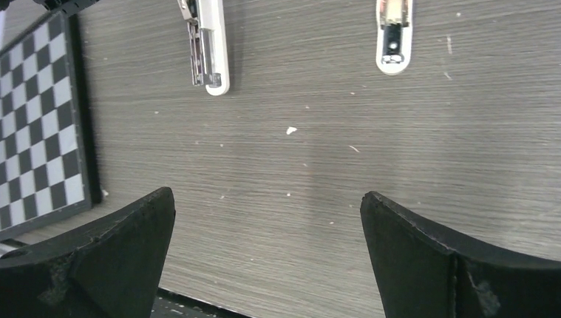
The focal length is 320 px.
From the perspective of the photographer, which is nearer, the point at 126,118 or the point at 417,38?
the point at 417,38

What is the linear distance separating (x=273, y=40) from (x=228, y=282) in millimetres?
257

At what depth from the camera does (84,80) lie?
45.3 centimetres

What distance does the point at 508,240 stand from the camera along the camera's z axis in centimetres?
23.7

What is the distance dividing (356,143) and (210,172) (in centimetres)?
16.3

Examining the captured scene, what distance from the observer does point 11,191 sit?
0.484 m

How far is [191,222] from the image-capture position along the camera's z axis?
1.180 ft

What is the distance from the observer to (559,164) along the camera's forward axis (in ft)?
0.747

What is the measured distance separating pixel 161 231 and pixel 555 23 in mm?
299

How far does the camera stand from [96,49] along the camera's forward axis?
1.483 feet

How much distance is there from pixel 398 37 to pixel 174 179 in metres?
0.277

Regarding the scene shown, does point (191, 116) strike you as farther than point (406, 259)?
Yes

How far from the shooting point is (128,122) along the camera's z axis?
41.4cm

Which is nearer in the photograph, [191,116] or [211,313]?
[211,313]

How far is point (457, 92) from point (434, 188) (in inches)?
3.12

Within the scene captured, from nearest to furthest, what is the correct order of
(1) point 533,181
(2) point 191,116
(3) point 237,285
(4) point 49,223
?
(1) point 533,181 → (3) point 237,285 → (2) point 191,116 → (4) point 49,223

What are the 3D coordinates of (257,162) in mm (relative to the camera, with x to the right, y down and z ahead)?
(-24, 3, 329)

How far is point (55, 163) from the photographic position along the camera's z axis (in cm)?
44.0

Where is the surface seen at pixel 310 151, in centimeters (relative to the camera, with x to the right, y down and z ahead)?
(2.8, -0.7, 30.6)

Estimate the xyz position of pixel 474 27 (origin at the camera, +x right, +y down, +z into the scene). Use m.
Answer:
(0.154, -0.105, 0.256)

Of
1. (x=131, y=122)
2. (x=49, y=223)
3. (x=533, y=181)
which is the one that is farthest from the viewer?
(x=49, y=223)

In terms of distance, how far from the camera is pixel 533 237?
231mm

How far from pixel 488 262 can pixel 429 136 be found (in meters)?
0.216
